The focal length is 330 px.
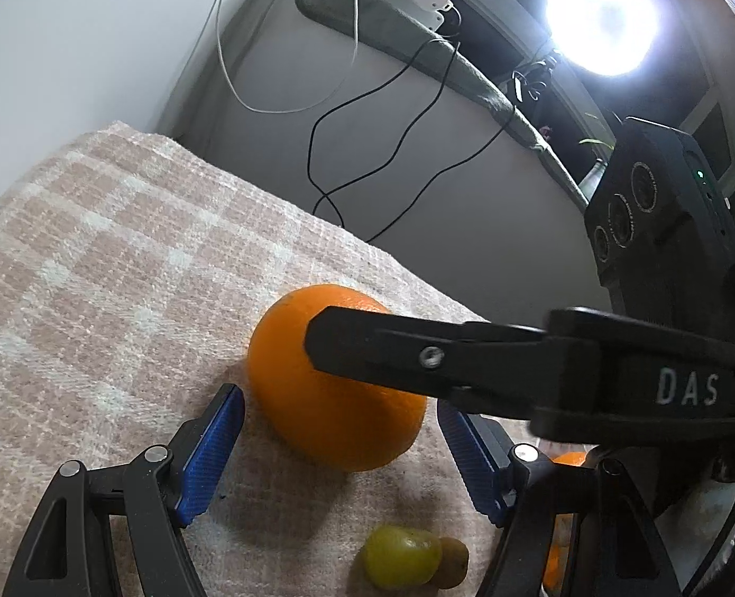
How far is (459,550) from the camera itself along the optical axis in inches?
4.59

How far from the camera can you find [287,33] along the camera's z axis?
0.312 metres

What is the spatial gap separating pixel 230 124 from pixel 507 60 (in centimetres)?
111.9

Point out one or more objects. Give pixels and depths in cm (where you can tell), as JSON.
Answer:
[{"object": "white cable", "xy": [261, 111]}, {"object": "bright round lamp", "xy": [603, 17]}, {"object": "tiny brown fruit", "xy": [453, 562], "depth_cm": 11.0}, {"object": "small green grape", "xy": [400, 556], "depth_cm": 10.0}]

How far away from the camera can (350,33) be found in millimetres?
310

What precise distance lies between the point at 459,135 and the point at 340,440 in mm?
455

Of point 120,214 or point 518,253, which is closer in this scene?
point 120,214

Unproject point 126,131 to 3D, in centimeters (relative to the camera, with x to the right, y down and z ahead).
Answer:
(-16.1, -11.6, 15.4)

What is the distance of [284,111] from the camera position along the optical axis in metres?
0.354

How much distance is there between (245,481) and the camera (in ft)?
0.333

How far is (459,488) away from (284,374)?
0.140 metres

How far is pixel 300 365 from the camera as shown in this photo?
0.097m

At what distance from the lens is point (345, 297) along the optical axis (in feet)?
0.373

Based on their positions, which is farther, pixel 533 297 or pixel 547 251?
pixel 533 297

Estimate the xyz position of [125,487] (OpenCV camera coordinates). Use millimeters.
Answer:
(-56, 45, 51)

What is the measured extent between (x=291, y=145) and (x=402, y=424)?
428mm

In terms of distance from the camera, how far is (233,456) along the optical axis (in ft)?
0.345

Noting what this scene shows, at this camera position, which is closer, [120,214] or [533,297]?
[120,214]
